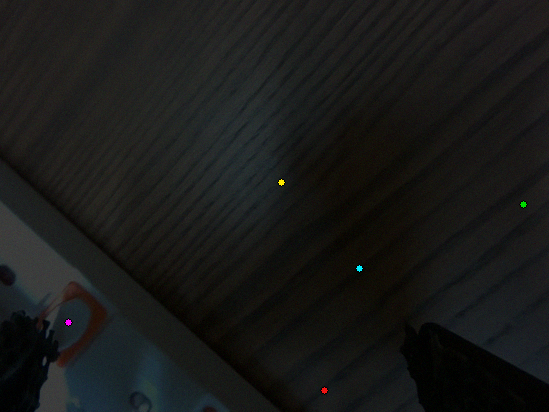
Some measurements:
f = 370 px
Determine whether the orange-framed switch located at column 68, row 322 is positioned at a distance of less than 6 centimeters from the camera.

No

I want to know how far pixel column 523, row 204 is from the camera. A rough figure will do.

11 centimeters

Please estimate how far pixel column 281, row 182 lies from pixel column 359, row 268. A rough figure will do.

3 centimeters

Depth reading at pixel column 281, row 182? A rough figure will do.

11 centimeters

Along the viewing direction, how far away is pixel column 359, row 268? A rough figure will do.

11 centimeters

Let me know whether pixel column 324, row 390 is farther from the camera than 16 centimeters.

No

